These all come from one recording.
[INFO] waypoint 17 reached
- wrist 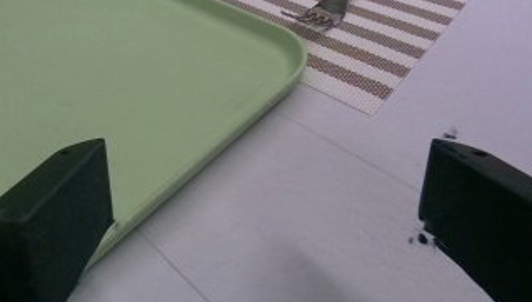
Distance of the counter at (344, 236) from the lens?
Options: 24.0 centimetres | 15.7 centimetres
15.7 centimetres
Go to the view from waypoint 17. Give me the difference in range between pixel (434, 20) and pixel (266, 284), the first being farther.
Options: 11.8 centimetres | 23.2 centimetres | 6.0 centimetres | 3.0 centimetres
11.8 centimetres
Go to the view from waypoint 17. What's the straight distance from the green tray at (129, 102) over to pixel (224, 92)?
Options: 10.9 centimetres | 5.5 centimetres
5.5 centimetres
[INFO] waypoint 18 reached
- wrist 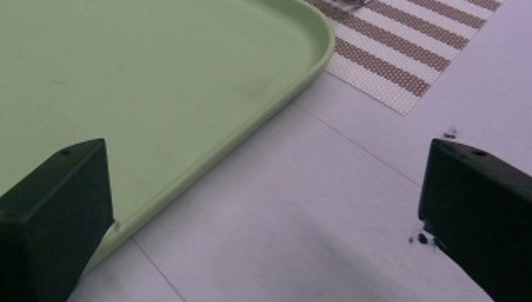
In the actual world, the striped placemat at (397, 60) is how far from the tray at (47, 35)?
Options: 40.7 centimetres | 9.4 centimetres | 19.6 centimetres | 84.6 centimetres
19.6 centimetres
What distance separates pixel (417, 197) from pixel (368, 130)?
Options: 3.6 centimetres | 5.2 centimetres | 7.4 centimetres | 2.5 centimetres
3.6 centimetres
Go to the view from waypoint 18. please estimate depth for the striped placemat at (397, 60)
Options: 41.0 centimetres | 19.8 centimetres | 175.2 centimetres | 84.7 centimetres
19.8 centimetres
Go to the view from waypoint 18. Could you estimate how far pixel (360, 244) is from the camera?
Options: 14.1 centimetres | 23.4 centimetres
14.1 centimetres
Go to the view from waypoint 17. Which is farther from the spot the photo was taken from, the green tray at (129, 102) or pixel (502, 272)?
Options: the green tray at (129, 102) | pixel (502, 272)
the green tray at (129, 102)
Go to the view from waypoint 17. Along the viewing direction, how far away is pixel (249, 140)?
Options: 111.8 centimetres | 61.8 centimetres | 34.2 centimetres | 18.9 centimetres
18.9 centimetres
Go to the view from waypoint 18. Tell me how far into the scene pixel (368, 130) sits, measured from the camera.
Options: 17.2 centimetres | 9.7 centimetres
17.2 centimetres
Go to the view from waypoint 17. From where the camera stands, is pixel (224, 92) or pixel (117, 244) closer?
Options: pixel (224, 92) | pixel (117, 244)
pixel (117, 244)
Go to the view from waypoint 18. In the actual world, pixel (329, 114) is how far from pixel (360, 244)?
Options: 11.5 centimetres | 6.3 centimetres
6.3 centimetres
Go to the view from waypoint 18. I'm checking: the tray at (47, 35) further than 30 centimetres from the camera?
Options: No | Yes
No
